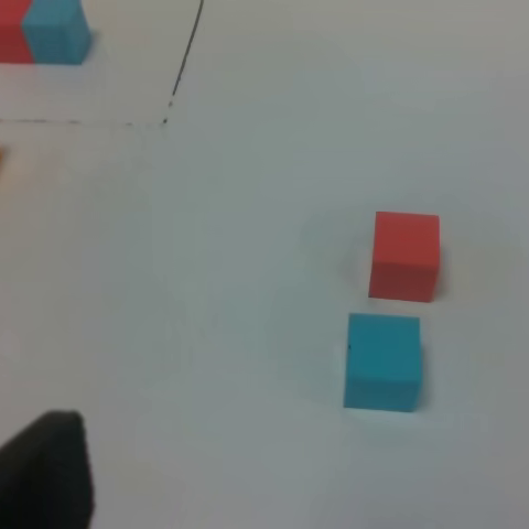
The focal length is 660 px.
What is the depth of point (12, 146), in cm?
51.7
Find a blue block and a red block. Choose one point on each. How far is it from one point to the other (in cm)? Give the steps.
Blue block: at (381, 362), depth ≈ 34.9 cm
Red block: at (403, 257), depth ≈ 38.5 cm
Difference across the image ≈ 5.8 cm
Depth difference = 38.5 - 34.9 = 3.6 cm
Total distance = √(difference across the image² + depth difference²) = √(5.8² + 3.6²) = 6.8 cm
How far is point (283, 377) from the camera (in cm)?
38.1
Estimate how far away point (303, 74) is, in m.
0.569
